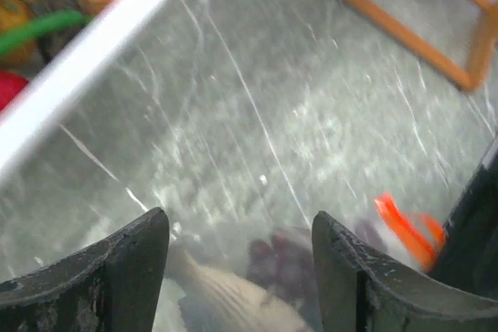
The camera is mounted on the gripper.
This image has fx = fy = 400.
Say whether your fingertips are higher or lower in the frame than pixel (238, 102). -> lower
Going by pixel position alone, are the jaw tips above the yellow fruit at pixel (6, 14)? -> no
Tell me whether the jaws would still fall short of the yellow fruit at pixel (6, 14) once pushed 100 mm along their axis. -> yes
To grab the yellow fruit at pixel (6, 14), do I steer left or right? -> left
